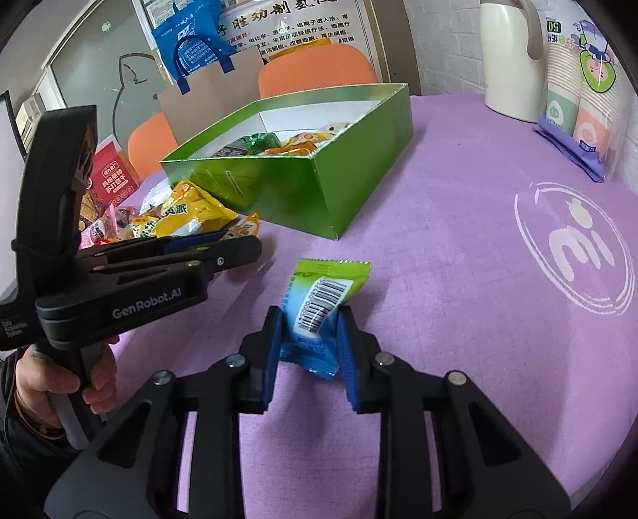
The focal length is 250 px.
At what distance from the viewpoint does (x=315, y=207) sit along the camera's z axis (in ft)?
0.527

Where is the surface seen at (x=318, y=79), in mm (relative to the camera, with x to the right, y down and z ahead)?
(31, -492, 580)

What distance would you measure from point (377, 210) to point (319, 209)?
53mm

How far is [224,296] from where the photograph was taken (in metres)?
0.170

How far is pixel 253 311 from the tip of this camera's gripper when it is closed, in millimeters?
44

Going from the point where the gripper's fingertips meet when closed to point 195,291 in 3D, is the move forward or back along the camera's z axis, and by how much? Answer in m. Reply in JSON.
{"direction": "back", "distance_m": 0.029}

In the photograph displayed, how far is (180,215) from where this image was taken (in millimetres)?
204

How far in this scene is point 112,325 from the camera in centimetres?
6.9

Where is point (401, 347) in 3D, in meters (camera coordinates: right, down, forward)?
(0.048, 0.049, 0.112)

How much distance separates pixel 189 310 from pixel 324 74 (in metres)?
0.698

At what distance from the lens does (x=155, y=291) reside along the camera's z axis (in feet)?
0.277

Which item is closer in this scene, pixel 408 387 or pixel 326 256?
pixel 408 387

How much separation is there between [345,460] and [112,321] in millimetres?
115

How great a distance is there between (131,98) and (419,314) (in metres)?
1.497

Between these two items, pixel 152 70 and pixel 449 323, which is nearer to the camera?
pixel 449 323

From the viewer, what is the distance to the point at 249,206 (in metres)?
0.215

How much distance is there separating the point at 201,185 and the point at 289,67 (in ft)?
1.876

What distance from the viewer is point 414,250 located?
15.0 centimetres

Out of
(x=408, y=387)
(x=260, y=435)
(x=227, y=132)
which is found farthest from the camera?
(x=227, y=132)

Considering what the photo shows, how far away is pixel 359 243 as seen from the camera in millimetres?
168

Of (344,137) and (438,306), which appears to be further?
(344,137)

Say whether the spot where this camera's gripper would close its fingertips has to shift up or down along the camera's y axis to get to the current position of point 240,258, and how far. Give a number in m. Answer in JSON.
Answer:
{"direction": "up", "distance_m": 0.032}

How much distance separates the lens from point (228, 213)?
0.222m

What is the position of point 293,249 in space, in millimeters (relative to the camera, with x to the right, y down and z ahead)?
(-10, -1, 183)

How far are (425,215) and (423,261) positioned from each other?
0.147 feet

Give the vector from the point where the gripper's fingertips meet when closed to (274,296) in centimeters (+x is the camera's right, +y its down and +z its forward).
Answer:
(-2.3, -0.7, 2.9)

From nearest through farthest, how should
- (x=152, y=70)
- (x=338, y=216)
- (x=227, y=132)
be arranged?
(x=338, y=216) → (x=227, y=132) → (x=152, y=70)
